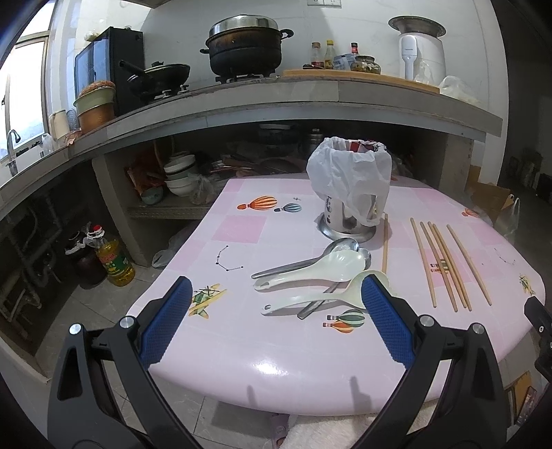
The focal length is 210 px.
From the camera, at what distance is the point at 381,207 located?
33.7cm

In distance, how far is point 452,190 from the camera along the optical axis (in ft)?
1.796

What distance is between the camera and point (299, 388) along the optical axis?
0.555 ft

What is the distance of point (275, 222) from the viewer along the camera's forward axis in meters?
0.445

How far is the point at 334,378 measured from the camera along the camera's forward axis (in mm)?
174

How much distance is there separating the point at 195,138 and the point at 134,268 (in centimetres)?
84.5

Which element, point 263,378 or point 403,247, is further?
point 403,247

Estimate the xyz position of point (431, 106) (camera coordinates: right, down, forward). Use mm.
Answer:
(411, -301, 392)

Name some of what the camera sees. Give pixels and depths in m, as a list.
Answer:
- concrete counter [276, 100]: 0.465 m
- pink table [269, 349]: 0.212 m
- black pot [247, 48]: 0.523 m
- white plastic bag [348, 173]: 0.297 m
- steel utensil holder [347, 225]: 0.368 m
- oil bottle [114, 259]: 0.823 m

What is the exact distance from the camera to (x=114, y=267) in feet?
2.715

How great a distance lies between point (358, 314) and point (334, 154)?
0.233m

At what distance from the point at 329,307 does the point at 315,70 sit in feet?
1.663

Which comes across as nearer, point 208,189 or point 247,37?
point 247,37

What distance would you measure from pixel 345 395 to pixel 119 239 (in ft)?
4.061

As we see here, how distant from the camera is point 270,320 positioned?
24.7cm

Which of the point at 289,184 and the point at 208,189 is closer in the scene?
the point at 289,184

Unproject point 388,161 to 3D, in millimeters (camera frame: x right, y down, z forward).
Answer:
(180, -94, 302)

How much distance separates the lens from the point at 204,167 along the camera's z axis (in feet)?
2.879
